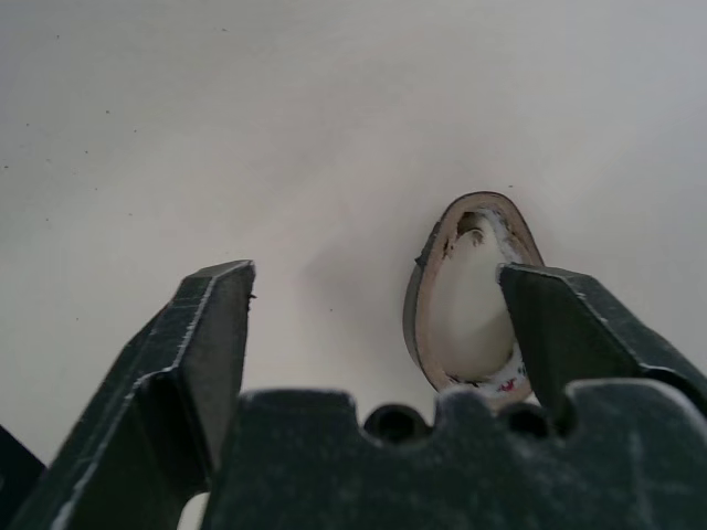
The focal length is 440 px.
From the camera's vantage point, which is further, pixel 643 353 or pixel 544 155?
pixel 544 155

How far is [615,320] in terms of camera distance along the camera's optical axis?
6.7 centimetres

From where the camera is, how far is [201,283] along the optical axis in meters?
0.08

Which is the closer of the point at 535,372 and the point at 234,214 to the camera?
the point at 535,372

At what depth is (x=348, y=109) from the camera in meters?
0.14

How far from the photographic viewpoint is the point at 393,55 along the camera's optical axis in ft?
0.45

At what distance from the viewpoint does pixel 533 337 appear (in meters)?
0.09

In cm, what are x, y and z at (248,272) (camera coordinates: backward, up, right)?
(-10.8, -0.2, -2.5)

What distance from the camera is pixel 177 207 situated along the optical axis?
13.5 cm

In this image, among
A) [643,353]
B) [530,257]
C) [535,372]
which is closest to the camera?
[643,353]

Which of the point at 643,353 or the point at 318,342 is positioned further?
the point at 318,342

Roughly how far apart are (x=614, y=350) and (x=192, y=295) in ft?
0.22

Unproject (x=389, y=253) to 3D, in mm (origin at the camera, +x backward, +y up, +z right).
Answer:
(-134, 3, 12)

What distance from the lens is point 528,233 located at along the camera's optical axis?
134 mm

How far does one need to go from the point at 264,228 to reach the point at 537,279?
0.265 ft

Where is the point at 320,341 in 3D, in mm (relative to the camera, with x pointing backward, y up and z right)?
(-133, -24, -9)

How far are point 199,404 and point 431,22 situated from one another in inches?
5.11

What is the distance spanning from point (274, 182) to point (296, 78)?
0.109 ft

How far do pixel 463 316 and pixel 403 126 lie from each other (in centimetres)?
6.1

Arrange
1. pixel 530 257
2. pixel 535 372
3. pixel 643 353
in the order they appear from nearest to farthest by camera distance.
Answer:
pixel 643 353
pixel 535 372
pixel 530 257

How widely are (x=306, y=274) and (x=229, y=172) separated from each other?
40mm

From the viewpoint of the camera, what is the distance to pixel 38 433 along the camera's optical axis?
134 millimetres

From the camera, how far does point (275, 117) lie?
0.446 ft
